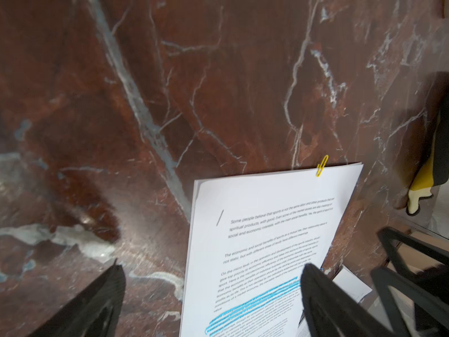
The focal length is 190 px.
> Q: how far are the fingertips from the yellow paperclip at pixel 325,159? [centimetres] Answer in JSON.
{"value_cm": 14.7}
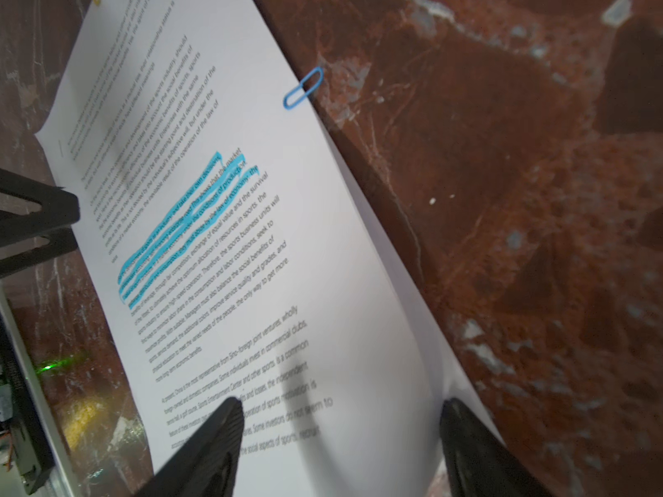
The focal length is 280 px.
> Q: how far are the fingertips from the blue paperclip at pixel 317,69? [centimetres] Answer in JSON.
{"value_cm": 12.0}
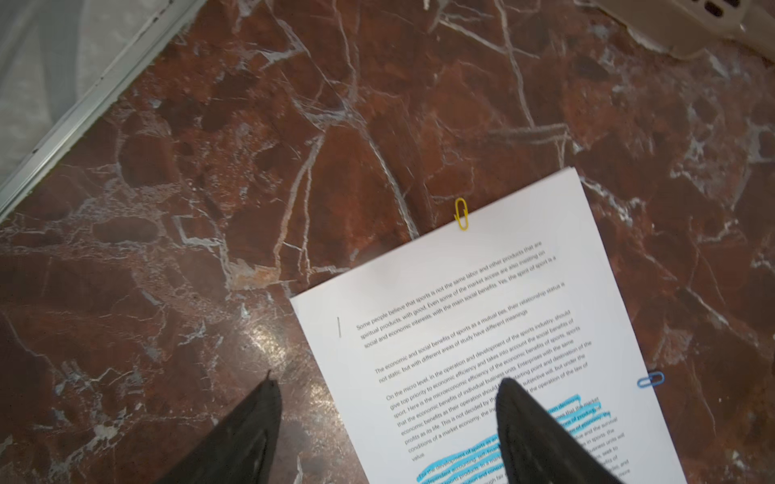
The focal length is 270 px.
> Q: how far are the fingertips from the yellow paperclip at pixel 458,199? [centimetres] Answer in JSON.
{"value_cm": 12.7}
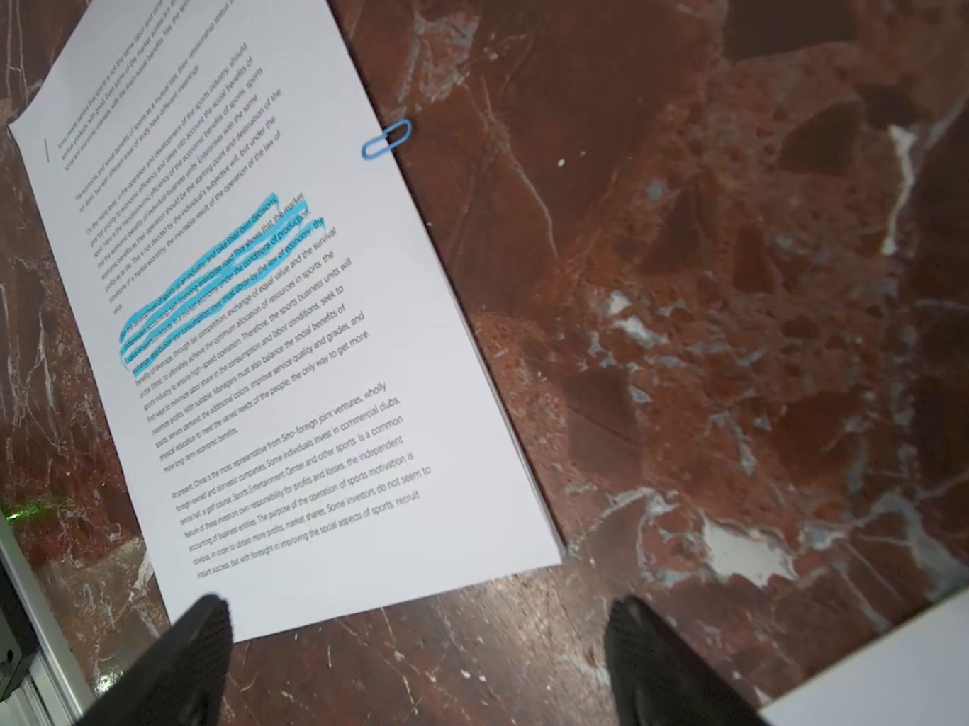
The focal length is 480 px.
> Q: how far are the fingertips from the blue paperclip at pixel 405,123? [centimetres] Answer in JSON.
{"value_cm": 14.1}
